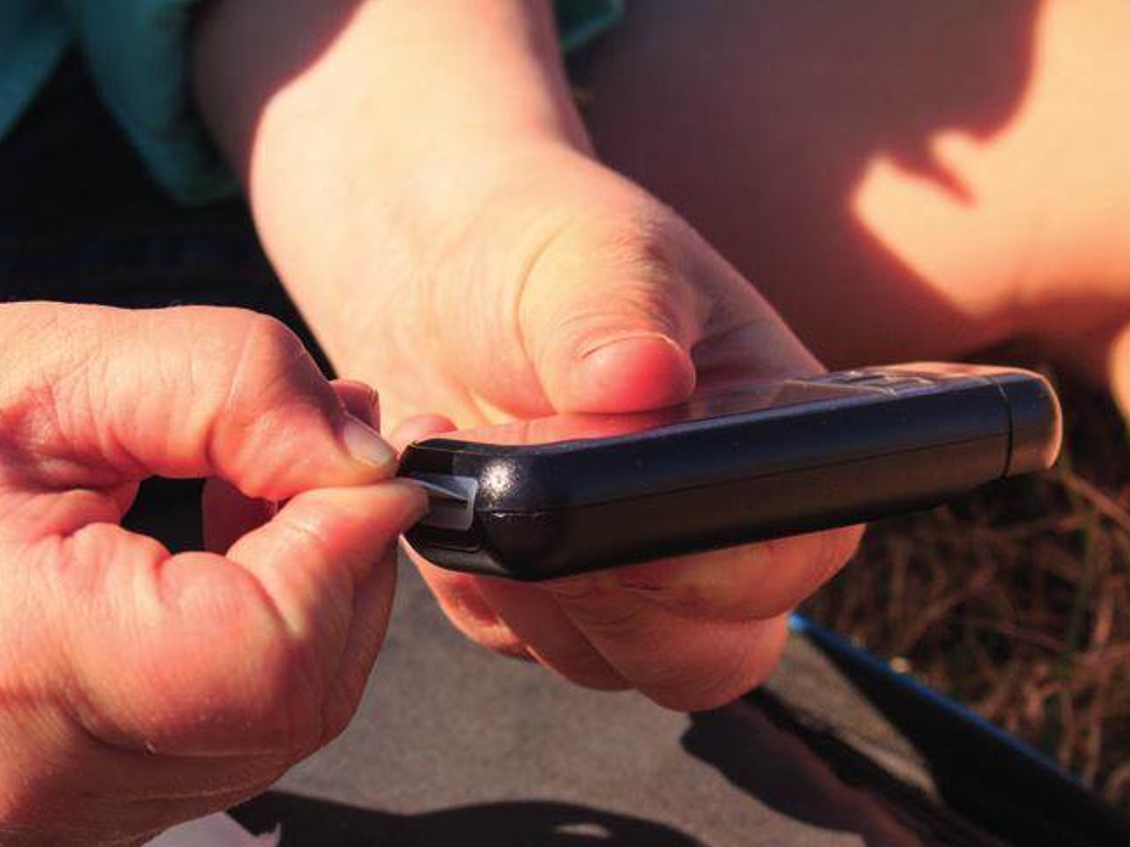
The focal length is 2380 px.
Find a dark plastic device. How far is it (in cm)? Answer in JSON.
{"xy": [725, 468], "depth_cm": 33.0}
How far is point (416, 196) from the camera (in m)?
0.447
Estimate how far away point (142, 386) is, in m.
0.315
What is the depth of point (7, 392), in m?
0.322
